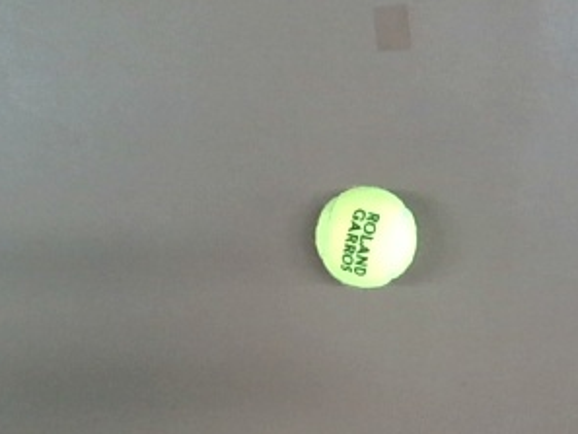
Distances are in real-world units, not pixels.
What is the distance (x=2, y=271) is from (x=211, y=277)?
0.15 meters

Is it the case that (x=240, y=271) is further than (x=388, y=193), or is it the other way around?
(x=240, y=271)

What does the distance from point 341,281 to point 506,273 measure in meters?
0.13

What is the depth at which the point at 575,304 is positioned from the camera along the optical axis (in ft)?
1.75

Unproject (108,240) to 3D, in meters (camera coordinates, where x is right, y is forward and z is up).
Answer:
(-0.130, 0.576, -0.018)

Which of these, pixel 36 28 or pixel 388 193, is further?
pixel 36 28

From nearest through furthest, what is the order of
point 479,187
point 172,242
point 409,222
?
point 409,222, point 479,187, point 172,242

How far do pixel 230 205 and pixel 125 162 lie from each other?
80mm

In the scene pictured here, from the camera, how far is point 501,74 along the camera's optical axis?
1.724 ft

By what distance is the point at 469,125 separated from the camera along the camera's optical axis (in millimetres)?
532

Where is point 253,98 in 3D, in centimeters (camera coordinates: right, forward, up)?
(-2.3, 55.1, 8.3)

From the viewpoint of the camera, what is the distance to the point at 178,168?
564 millimetres

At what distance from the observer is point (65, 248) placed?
58.1 centimetres

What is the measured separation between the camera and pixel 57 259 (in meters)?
0.58

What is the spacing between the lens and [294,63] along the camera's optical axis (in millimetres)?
545

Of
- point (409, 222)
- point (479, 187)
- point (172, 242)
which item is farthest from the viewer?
point (172, 242)

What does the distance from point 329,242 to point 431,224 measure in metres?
0.09

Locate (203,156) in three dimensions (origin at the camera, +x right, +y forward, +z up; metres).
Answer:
(-0.059, 0.560, 0.042)

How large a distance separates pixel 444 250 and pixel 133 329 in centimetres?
23.9

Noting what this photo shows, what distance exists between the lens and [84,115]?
1.865ft

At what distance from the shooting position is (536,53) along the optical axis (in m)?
0.52

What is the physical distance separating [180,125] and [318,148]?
0.325 feet

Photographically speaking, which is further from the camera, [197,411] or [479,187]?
[197,411]
